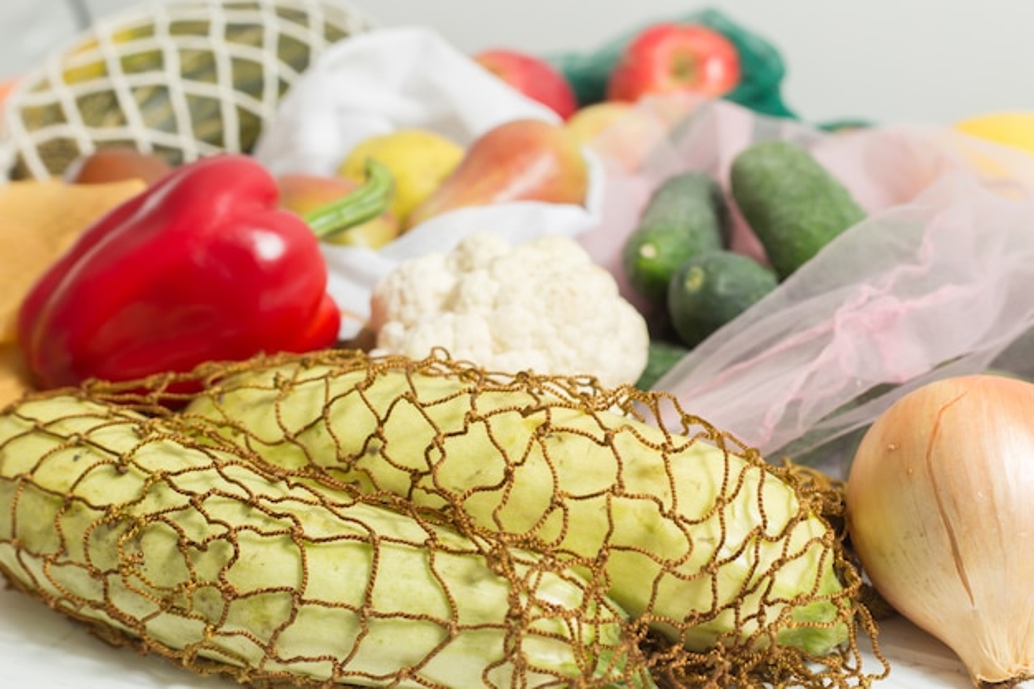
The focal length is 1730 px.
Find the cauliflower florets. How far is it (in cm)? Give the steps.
Position in the image: (512, 309)
Opposite edges: (374, 293), (645, 326)
Apparent size = sqrt((645 - 374)^2 + (326 - 293)^2) = 273 px
Real size: about 9.5 cm
Depth = focal length * real size / apparent size = 1730 * 9.5 / 273 = 60.2 cm
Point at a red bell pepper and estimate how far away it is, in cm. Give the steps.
Position in the image: (184, 280)
Opposite edges: (18, 336), (382, 207)
Apparent size = sqrt((382 - 18)^2 + (336 - 207)^2) = 386 px
Real size: about 13.5 cm
Depth = focal length * real size / apparent size = 1730 * 13.5 / 386 = 60.5 cm
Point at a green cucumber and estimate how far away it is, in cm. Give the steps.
Position in the image: (790, 202)
Opposite edges: (745, 149), (825, 245)
Apparent size = sqrt((825 - 745)^2 + (245 - 149)^2) = 125 px
Real size: about 4.7 cm
Depth = focal length * real size / apparent size = 1730 * 4.7 / 125 = 65.0 cm
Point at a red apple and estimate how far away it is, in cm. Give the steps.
Position in the image: (674, 63)
Opposite edges: (611, 71), (739, 55)
Apparent size = sqrt((739 - 611)^2 + (71 - 55)^2) = 129 px
Real size: about 6.8 cm
Depth = focal length * real size / apparent size = 1730 * 6.8 / 129 = 91.2 cm
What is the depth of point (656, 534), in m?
0.48
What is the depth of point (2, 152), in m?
0.81
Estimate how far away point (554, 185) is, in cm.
71.6
